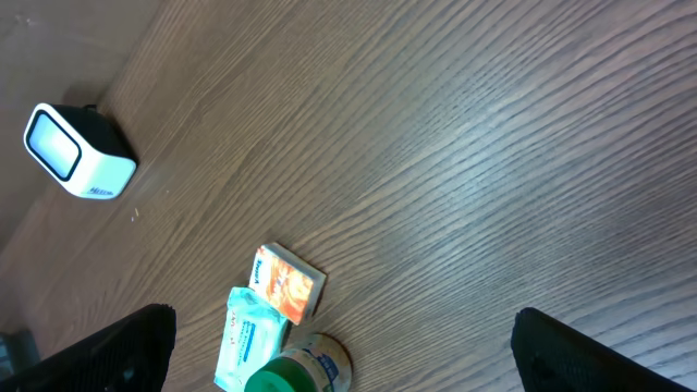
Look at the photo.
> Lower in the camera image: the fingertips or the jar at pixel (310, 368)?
The jar at pixel (310, 368)
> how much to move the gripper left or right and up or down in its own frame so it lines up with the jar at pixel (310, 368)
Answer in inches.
Left by 1.2 in, then down by 7.7 in
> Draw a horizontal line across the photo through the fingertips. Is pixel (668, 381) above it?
Nope
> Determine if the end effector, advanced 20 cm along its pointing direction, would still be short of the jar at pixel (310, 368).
Nope
